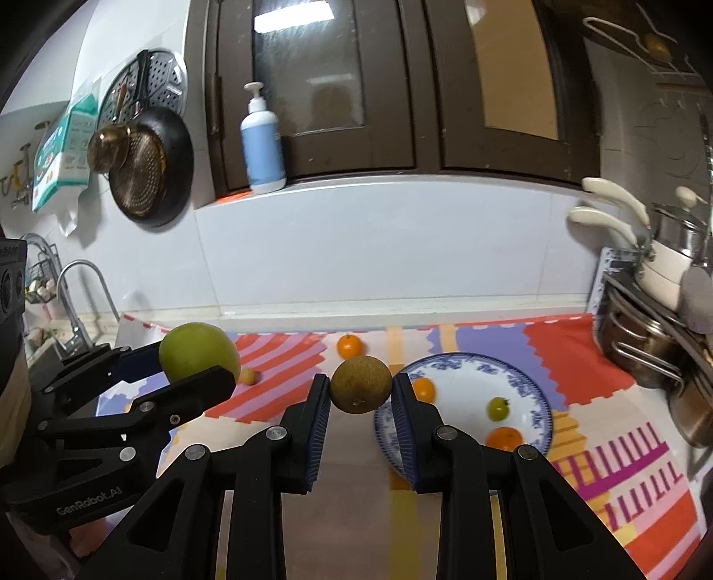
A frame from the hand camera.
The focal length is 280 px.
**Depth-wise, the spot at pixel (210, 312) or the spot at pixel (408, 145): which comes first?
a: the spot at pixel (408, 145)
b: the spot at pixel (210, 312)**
a

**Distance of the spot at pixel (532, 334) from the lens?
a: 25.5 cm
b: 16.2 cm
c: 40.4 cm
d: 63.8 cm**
c

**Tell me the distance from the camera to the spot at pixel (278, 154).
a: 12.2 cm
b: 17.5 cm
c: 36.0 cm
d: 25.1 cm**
c

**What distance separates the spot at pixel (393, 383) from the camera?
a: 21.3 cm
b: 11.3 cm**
b

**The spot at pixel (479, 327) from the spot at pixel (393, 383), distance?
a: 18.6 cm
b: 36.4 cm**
b

